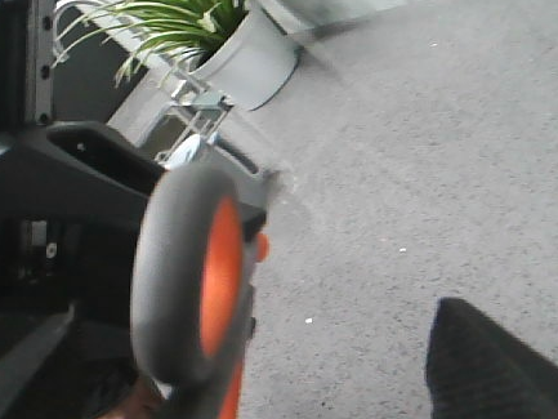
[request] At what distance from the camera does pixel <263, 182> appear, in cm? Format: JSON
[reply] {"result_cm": 91.9}
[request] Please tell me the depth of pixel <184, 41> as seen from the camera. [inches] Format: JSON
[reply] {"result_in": 41.9}
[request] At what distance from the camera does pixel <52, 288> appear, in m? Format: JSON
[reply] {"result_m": 0.197}
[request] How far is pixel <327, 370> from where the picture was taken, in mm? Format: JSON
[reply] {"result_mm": 551}
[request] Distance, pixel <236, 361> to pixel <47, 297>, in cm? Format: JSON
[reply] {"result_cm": 9.5}
